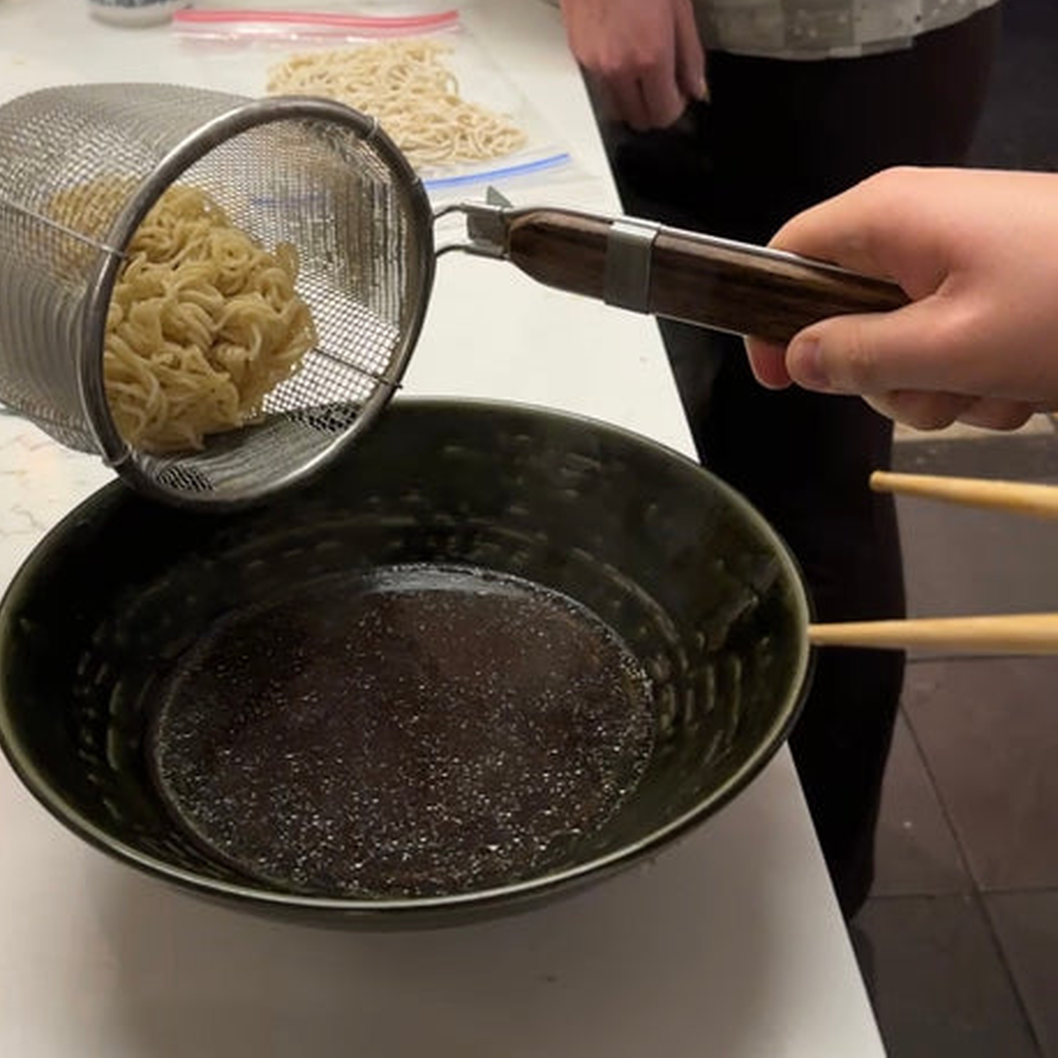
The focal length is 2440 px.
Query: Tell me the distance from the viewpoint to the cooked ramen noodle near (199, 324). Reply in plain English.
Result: Its depth is about 29.4in.
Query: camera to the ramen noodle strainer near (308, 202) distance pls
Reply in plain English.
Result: The depth is 31.4in.
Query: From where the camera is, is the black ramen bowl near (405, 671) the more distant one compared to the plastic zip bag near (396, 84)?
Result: no
